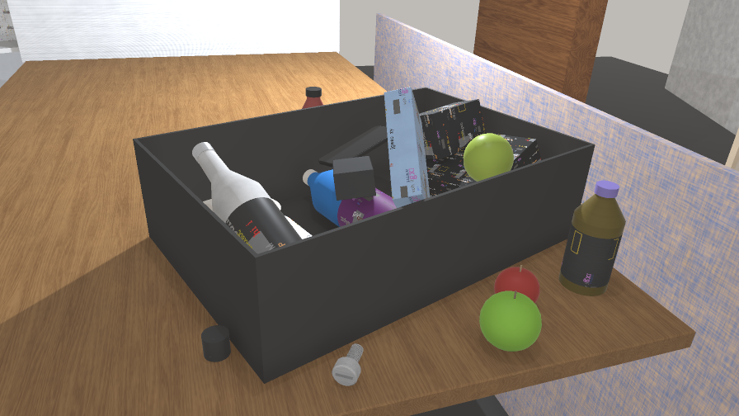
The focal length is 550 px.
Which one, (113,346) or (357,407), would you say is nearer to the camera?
(357,407)

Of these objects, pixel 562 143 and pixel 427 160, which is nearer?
pixel 562 143

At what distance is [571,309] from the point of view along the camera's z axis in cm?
77.0

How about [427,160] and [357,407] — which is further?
[427,160]

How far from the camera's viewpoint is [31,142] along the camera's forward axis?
49.22 inches

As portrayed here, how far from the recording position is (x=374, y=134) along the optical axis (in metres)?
1.033

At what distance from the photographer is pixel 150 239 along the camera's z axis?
35.16 inches

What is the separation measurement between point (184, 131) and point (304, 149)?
233mm

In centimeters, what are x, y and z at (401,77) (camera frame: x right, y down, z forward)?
(12.1, -49.9, 208.7)

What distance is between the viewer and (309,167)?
41.08 inches

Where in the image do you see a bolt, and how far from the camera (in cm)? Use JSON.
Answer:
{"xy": [348, 366], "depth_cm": 61.2}

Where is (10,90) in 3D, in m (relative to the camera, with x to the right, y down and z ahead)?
(-1.054, -0.345, 1.605)

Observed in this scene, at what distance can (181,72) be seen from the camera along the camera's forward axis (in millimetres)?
1868

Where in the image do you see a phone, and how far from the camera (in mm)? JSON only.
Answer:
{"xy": [357, 146], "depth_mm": 1000}

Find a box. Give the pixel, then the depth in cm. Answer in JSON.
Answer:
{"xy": [450, 128], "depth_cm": 96.2}

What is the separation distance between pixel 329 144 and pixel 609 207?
0.520 metres

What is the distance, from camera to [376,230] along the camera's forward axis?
640 millimetres

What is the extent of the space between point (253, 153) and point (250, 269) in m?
0.429

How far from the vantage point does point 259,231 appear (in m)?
0.680

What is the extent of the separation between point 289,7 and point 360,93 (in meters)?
0.654
